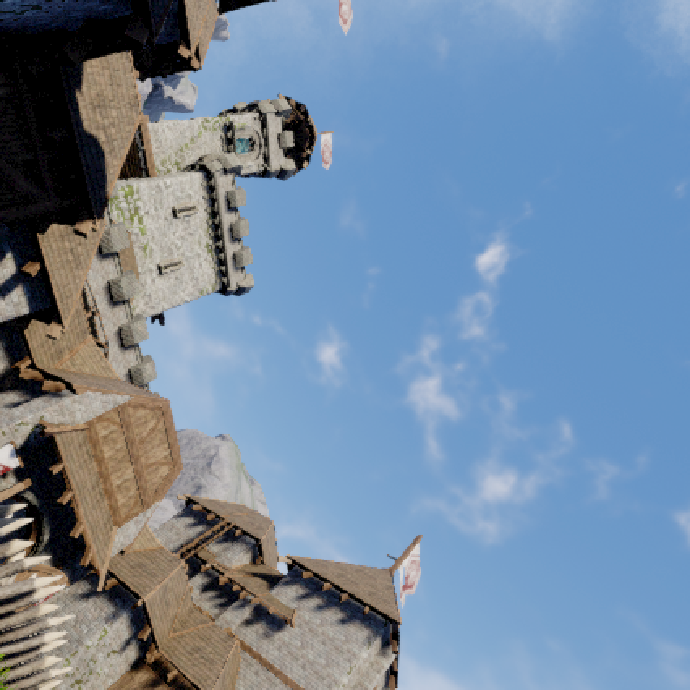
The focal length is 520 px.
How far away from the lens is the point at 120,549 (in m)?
17.2

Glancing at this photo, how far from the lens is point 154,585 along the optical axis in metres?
19.3

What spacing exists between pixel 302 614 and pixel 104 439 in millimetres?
14932

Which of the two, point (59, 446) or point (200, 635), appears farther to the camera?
point (200, 635)

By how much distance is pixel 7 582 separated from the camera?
9.22 metres

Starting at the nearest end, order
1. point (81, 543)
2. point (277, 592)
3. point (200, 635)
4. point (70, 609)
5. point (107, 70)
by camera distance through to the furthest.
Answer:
point (107, 70) < point (81, 543) < point (70, 609) < point (200, 635) < point (277, 592)

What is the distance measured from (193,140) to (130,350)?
20414mm

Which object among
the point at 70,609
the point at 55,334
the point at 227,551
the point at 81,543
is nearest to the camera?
the point at 55,334

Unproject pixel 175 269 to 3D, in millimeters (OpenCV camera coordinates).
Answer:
(-13766, -5940, 40892)

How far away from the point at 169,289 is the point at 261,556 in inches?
892

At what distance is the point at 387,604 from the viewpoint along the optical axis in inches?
1018

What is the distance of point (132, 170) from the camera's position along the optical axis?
3933 centimetres

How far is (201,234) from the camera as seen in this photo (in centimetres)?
4272

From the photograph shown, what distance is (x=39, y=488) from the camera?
14470mm

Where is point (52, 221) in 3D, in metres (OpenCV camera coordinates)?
(-6.83, -2.86, 11.52)

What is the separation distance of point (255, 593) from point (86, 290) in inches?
757

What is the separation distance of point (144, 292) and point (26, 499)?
27.2 m

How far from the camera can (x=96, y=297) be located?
29985 mm

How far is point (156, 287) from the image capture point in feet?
131

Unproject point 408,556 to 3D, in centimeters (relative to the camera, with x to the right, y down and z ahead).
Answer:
(396, 1368, 3308)

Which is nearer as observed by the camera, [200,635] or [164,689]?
[164,689]

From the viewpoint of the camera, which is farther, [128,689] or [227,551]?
[227,551]

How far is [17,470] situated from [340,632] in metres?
17.3
